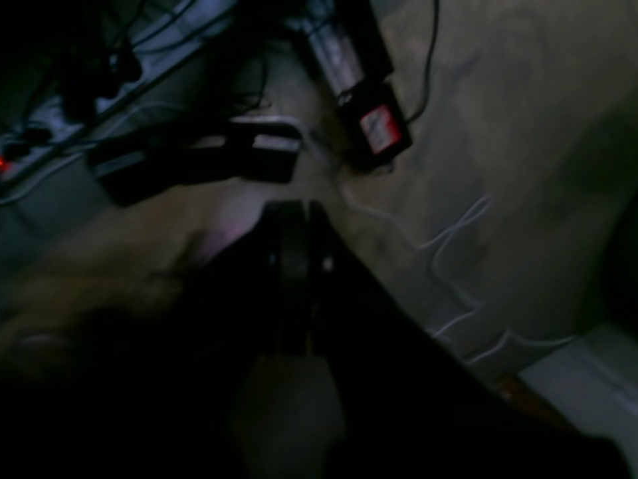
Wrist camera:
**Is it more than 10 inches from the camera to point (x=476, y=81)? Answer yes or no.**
no

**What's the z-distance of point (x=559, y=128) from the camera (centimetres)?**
Somewhere near 16 centimetres.

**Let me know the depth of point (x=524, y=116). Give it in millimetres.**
About 150 millimetres from the camera.

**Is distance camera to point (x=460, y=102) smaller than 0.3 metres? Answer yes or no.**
yes

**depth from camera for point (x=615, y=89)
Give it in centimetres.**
I'd estimate 16 centimetres.

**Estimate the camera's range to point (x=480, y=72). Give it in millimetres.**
That's 136 millimetres.

